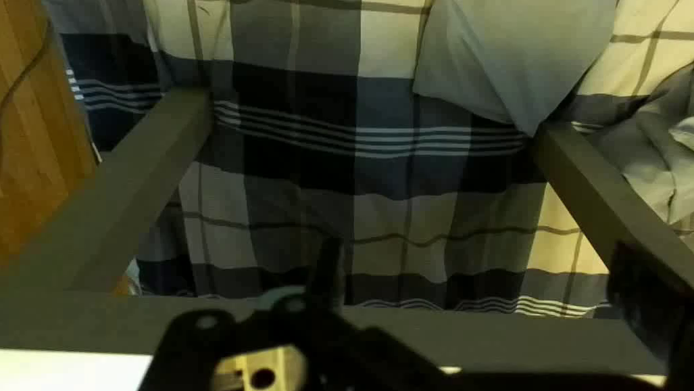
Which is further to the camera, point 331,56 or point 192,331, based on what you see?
point 331,56

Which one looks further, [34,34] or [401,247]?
[34,34]

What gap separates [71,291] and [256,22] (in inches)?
14.52

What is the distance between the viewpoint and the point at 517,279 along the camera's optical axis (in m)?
0.805

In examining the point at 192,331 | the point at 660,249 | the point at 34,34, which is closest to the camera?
the point at 192,331

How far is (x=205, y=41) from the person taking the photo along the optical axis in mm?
625

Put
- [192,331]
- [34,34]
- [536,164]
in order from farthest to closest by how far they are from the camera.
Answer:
[34,34], [536,164], [192,331]

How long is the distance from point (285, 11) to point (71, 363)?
1.375ft

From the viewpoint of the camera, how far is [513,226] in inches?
29.82

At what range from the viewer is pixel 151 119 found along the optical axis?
0.577 meters

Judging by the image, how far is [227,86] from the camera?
641 mm

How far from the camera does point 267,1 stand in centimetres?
57.1

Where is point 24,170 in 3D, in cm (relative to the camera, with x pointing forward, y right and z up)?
(165.9, -102.5, 7.9)

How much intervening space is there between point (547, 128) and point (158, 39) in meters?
0.504

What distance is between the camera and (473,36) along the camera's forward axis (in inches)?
21.50

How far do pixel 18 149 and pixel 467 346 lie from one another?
1.732 m

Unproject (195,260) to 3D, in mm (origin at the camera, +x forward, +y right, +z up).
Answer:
(768, -229, -99)

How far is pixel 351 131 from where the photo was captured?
2.031ft

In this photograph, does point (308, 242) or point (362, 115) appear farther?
point (308, 242)

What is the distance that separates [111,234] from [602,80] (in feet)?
1.901

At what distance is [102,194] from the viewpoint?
1.437 ft

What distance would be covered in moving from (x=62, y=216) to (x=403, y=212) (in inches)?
16.21

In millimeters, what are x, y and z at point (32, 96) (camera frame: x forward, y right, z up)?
(1535, -921, 290)
